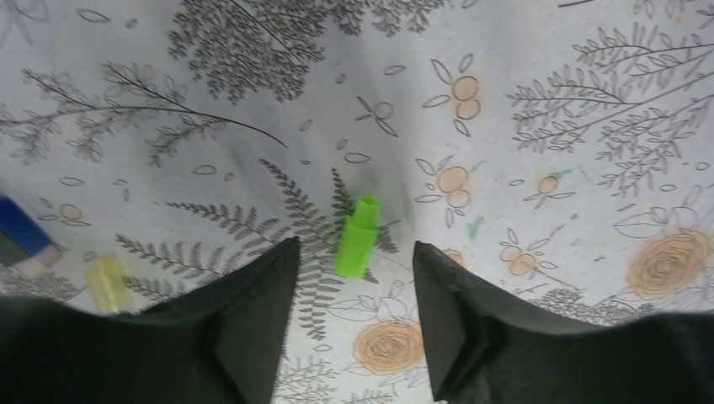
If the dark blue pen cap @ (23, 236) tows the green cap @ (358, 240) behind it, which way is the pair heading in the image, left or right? left
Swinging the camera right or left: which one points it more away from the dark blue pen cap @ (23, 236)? right
